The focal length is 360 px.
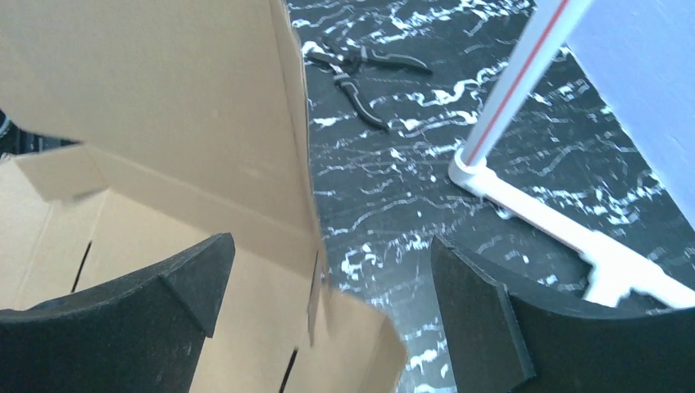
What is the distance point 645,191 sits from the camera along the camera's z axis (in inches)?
16.39

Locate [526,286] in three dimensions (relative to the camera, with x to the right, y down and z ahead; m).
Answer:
(0.044, 0.022, 0.088)

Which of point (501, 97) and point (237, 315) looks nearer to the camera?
point (501, 97)

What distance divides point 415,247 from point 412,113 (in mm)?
179

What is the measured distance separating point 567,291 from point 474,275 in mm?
352

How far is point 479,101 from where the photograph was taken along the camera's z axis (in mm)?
468

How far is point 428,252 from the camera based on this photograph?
1.309 ft

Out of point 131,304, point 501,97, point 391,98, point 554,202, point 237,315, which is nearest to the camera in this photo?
point 131,304

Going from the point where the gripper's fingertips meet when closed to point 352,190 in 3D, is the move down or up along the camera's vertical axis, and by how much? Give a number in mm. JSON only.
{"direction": "up", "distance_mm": 29}

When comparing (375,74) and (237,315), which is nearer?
(237,315)

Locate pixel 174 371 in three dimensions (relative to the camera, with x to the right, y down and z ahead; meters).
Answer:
(-0.049, 0.048, 0.099)

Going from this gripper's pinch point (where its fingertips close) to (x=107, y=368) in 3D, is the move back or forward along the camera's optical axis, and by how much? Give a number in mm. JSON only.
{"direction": "back", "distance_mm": 78}

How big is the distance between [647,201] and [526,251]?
164 millimetres

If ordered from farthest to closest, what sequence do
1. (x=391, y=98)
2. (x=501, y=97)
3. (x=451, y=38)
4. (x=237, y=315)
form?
(x=451, y=38) → (x=391, y=98) → (x=237, y=315) → (x=501, y=97)

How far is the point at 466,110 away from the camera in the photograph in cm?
46.3

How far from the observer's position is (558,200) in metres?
0.416

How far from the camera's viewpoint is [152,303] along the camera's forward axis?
3.44 inches

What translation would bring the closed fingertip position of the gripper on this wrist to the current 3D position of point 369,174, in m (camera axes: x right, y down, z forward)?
(0.034, -0.049, 0.286)

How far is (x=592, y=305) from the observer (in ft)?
0.241

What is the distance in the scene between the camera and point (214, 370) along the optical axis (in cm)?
33.3

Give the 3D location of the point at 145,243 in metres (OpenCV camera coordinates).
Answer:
(-0.212, 0.046, 0.370)

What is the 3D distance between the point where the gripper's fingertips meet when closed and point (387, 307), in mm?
254

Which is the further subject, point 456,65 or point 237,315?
point 456,65

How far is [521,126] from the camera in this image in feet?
1.486

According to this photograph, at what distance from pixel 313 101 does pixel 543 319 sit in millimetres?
445

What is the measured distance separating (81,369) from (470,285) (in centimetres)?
9.3

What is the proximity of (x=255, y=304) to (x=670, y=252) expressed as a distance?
1.483 ft
